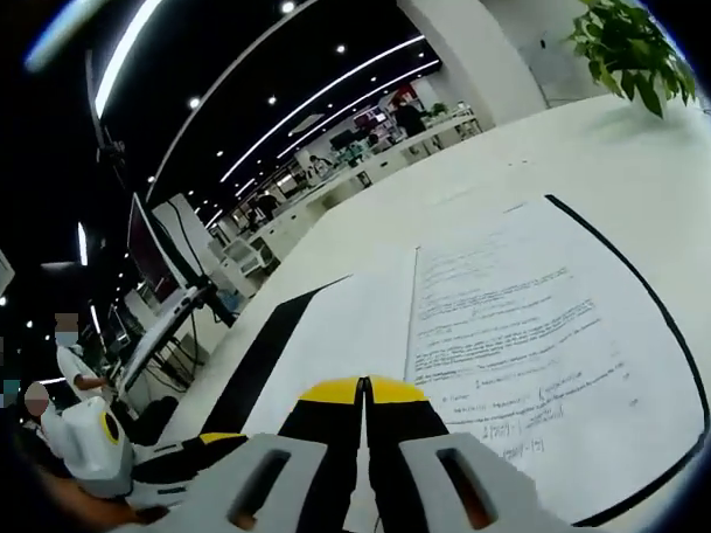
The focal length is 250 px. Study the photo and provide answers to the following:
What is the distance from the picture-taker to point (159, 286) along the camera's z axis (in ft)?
1.599

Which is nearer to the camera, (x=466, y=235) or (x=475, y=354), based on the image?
(x=475, y=354)

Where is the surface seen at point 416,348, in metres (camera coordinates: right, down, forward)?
(0.046, 0.062, 0.176)

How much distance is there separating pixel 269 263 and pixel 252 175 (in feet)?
12.091

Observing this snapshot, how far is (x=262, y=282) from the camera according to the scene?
3.260 metres

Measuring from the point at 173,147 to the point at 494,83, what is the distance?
13.343 ft

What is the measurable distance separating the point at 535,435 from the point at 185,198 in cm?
575.3

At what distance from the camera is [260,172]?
5623mm

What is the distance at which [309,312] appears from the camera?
349mm

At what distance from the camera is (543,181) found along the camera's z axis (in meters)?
0.266

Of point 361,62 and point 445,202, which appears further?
point 361,62

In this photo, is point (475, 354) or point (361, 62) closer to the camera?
point (475, 354)

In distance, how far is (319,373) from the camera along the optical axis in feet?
0.722

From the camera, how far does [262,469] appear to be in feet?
0.137

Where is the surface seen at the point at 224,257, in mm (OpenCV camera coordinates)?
(-1996, -141, 3396)

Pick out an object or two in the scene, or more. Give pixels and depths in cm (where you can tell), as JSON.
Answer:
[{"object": "person", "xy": [75, 359]}, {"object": "monitor", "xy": [152, 261], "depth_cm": 42.7}]

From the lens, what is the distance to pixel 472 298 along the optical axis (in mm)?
182

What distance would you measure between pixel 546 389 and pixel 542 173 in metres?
0.345
